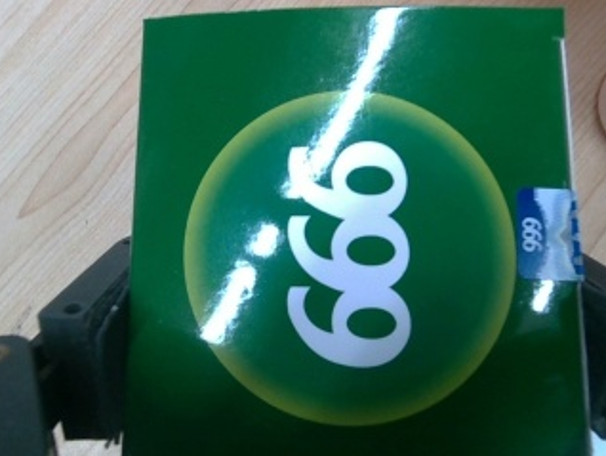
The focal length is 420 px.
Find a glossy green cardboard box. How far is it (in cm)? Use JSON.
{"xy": [357, 250], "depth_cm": 6.0}
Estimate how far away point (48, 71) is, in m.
0.16
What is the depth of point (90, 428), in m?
0.07
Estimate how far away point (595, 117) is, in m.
0.14
